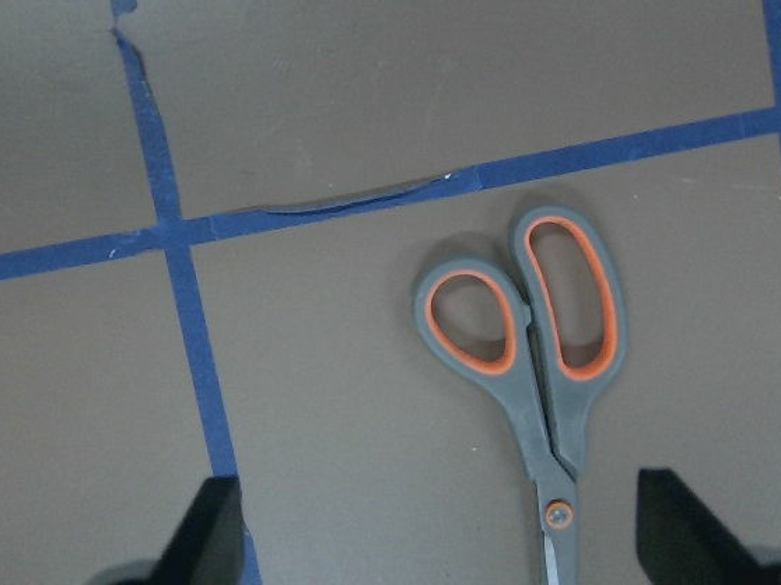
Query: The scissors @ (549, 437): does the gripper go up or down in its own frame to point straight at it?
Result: Down.
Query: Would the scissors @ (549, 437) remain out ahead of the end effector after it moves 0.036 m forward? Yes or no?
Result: Yes.
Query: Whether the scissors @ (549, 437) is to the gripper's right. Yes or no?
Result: Yes.
